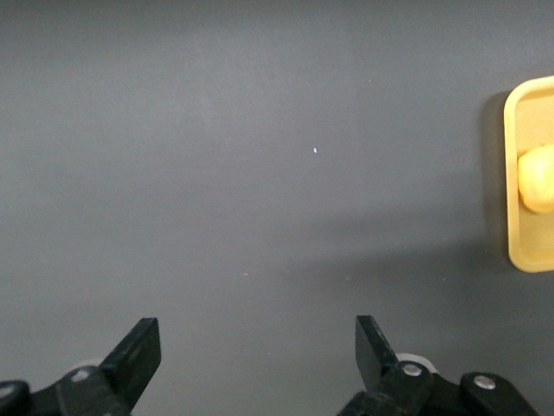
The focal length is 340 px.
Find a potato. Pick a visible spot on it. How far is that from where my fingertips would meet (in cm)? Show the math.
Where the fingertips would meet: at (258, 338), depth ≈ 16.4 cm
Potato: at (538, 178), depth ≈ 42.9 cm
Forward = object depth − fingertip depth = 42.9 − 16.4 = 26.5 cm
Right of the fingertips ≈ 34.5 cm
Down from the fingertips ≈ -10.6 cm
Distance = √(forward² + right² + down²) = √(26.5² + 34.5² + (-10.6)²) = 44.8 cm
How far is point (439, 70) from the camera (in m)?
0.456
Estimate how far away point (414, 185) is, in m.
0.489
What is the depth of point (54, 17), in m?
0.473
